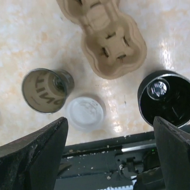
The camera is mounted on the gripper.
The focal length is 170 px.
How far would the fingers have to move in a straight line to touch the black cup at (168, 97)? -> 22.4 cm away.
Robot, is the brown coffee cup at (44, 90) under 50 cm from your finger tips? Answer yes or no. -> Yes.
